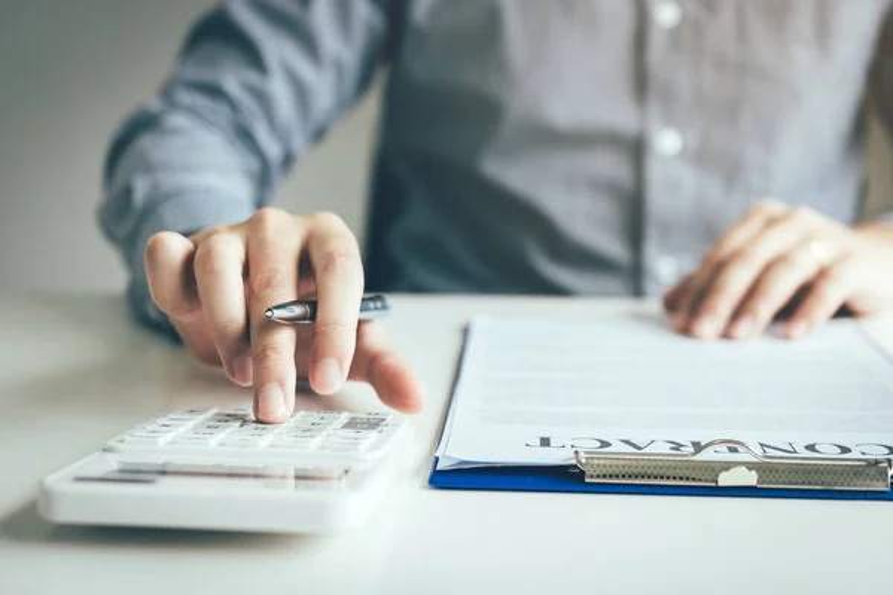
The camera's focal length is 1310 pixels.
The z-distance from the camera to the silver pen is twenty-five inches.
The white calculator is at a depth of twenty inches.
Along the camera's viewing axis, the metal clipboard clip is twenty-one inches out.
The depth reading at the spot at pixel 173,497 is nineteen inches.
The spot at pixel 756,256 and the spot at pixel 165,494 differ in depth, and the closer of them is the spot at pixel 165,494.
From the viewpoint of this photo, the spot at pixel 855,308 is thirty-three inches away.
